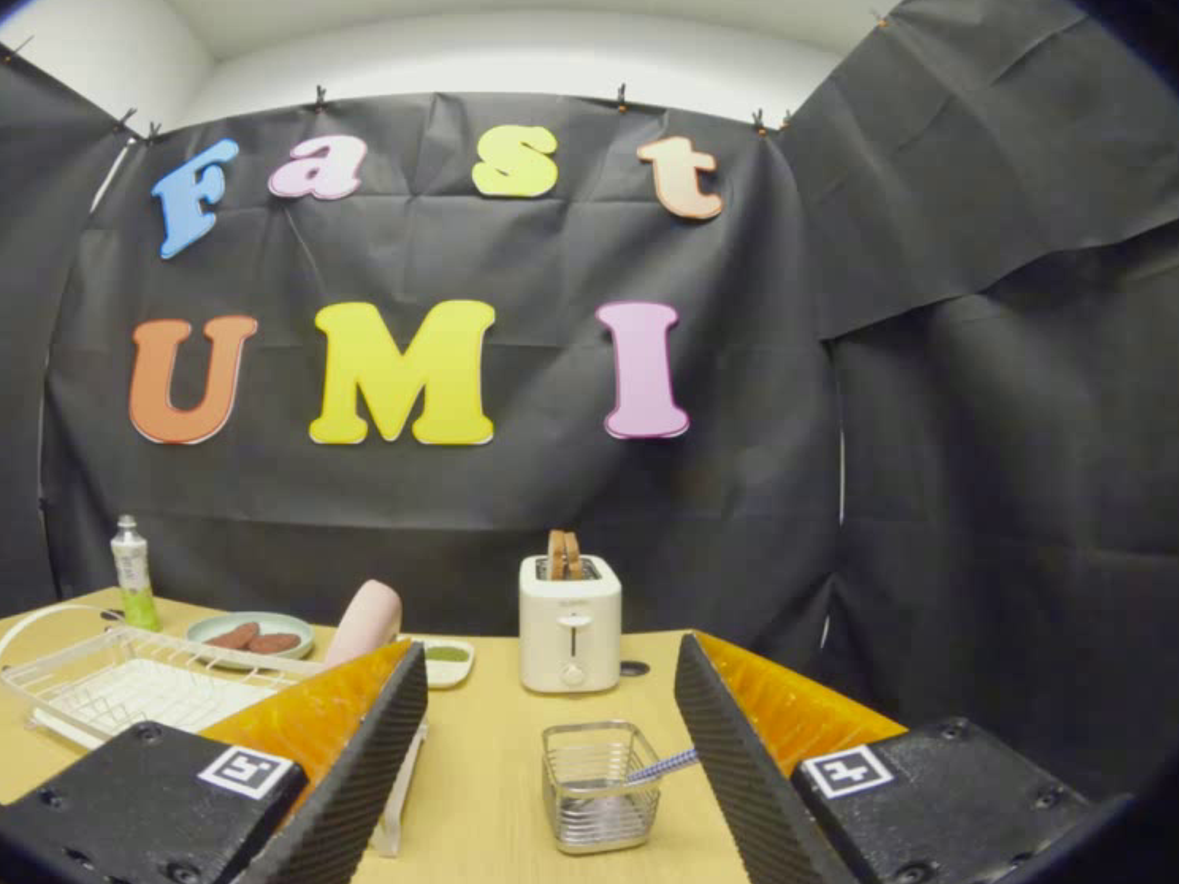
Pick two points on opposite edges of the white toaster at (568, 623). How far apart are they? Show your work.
Physical span ≈ 11.8 cm
Edges: (518, 623), (620, 623)
Span in pixels = 620 - 518 = 102 px
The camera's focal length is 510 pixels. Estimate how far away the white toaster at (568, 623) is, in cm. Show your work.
Distance = focal length * physical span / span in pixels = 510 * 11.8 / 102 = 59.0 cm
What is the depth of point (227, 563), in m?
0.82
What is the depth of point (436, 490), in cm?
88.9
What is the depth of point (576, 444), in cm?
92.2
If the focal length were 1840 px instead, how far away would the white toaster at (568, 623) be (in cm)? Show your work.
Distance = focal length * physical span / span in pixels = 1840 * 11.8 / 102 = 212.9 cm
